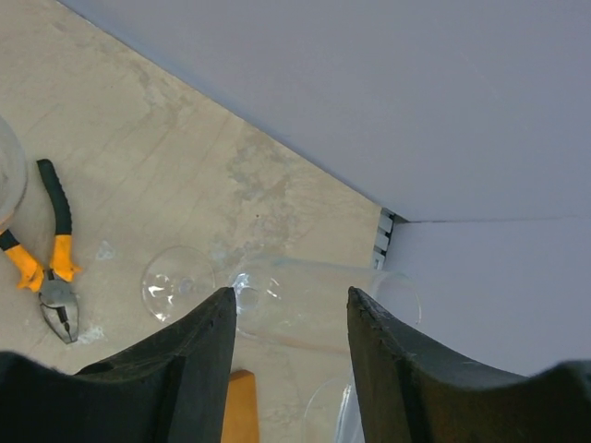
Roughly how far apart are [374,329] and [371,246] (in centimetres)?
47.8

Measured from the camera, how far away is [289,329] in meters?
0.465

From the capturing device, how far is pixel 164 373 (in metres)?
0.069

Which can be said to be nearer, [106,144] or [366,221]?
[106,144]

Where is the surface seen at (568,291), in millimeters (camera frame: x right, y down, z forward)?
(302, 77, 437)

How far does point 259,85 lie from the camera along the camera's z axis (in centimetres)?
38.6

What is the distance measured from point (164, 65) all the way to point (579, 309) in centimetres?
49.7

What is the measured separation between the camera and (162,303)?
0.369 metres

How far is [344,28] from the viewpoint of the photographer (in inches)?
11.45

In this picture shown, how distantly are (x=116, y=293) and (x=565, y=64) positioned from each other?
1.254 ft

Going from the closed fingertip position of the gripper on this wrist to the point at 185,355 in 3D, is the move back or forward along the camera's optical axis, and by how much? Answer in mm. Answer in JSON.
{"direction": "back", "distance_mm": 67}

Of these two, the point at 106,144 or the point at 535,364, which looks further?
the point at 535,364

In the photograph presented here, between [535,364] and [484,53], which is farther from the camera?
[535,364]

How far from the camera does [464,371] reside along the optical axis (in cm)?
7.0

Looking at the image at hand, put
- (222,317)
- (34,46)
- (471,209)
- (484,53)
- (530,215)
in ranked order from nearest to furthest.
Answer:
(222,317) < (484,53) < (34,46) < (530,215) < (471,209)

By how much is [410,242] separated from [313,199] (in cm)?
20.2

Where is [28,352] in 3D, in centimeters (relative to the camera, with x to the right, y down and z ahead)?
(-20.3, 9.9, 30.0)

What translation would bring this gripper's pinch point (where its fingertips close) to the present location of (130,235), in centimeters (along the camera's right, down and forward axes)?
(-14.5, -1.5, 20.6)

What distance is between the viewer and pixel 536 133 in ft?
1.121

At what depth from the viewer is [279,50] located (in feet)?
1.086

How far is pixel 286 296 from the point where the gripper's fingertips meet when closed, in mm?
322

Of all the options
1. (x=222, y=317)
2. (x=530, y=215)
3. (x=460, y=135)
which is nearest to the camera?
(x=222, y=317)

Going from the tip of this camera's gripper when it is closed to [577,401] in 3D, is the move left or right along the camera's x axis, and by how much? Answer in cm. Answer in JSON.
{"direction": "right", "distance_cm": 2.5}

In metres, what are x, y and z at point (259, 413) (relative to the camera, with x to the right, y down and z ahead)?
(-0.039, 0.210, 0.432)

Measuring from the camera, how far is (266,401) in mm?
439

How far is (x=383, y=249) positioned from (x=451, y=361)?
0.549 metres

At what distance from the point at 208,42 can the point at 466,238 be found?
16.36 inches
